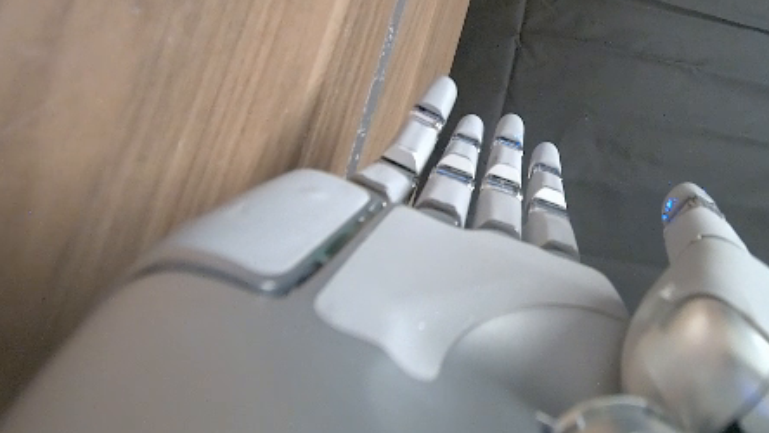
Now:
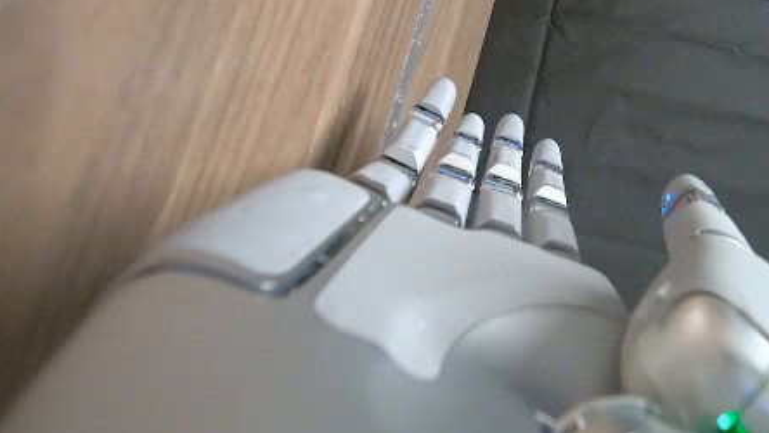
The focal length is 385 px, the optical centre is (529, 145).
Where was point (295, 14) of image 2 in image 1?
[252, 83]
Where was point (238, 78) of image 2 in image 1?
[198, 149]
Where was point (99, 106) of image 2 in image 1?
[73, 198]
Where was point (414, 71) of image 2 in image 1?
[377, 105]
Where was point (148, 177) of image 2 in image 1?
[115, 248]
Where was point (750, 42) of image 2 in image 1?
[707, 62]
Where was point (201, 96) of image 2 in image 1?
[164, 171]
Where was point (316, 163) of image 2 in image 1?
hidden
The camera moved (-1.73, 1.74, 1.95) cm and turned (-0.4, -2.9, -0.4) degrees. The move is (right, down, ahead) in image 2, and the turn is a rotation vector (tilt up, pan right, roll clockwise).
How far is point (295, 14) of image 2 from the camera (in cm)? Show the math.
In image 1: (252, 83)
Lens distortion: small, but non-square pixels can throw off triangulation
Depth ≈ 12.9 cm
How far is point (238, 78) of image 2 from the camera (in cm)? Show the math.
In image 1: (198, 149)
Lens distortion: small
With the camera's turn undone = (198, 149) rotated by (0.4, 2.9, 0.4) degrees = (231, 144)
Shift in y = 144 − 78 = 66 px
Pixels from centre = 144 − 145 = -1 px
Depth = (focal length × move down − pixels from centre × move ahead) / shift = (385 × 1.74 − (-1) × 1.95) / 66 = (669.9 − (-1.95)) / 66 = 671.85 / 66 = 10.2 cm
